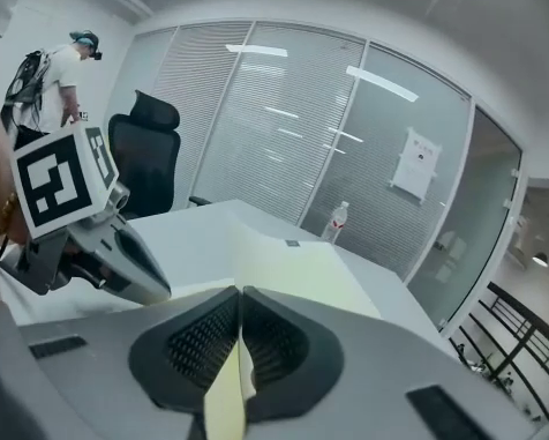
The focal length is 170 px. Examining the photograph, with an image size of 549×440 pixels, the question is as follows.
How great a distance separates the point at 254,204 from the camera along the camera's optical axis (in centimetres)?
148.6

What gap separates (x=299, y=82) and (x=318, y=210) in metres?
1.06

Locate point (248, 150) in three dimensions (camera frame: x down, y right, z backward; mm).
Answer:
(-589, -210, -1394)

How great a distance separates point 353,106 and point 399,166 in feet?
1.90

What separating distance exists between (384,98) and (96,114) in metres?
3.47

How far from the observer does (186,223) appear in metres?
0.47

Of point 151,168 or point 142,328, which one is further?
point 151,168

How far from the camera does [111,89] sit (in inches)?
56.02

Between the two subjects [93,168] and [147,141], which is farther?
[147,141]

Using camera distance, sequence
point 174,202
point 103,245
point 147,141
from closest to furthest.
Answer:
point 103,245 → point 147,141 → point 174,202

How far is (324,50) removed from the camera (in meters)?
1.08

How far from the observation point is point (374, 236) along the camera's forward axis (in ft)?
4.44

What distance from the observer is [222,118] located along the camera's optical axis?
1369 millimetres

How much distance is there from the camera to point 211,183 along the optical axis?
4.996 ft

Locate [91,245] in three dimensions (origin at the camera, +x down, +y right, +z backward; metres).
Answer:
(0.024, -0.139, -0.090)

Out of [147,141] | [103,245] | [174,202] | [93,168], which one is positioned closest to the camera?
[93,168]

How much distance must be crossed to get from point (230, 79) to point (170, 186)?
3.830ft

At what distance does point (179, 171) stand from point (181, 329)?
1.85m

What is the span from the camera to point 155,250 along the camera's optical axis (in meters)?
0.31

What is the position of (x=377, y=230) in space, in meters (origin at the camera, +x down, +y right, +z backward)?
(0.092, 0.828, -1.340)

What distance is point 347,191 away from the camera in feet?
4.35

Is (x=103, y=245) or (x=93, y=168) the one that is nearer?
(x=93, y=168)

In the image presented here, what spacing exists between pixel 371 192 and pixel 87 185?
1513 millimetres
